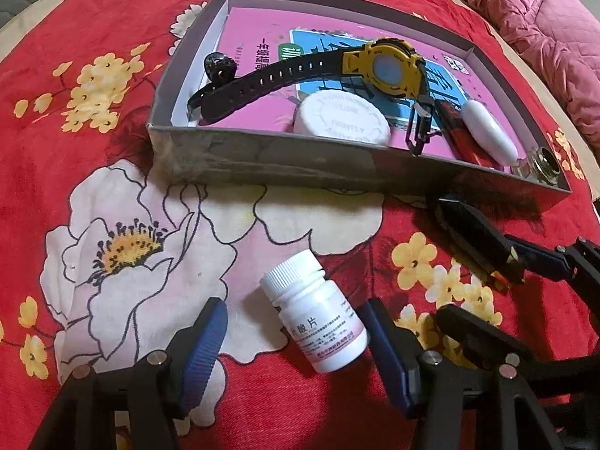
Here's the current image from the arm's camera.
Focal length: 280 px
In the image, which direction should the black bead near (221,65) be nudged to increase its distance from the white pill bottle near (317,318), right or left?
Left

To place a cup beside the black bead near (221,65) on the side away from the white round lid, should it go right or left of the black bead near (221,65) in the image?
Left

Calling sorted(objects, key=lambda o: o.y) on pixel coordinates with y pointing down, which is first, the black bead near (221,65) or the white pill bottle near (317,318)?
The black bead

